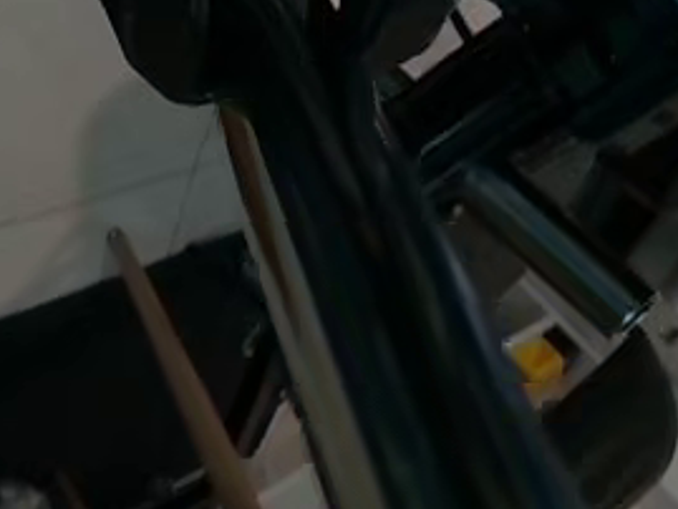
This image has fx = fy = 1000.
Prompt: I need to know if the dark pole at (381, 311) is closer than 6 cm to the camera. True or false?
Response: False

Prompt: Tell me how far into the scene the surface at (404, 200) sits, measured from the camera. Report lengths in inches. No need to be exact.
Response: 3 in

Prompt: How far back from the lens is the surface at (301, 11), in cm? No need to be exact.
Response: 9 cm

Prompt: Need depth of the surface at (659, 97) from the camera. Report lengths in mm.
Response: 210 mm

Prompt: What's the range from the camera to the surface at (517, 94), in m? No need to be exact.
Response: 0.21 m

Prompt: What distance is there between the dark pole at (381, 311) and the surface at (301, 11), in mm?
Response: 33 mm

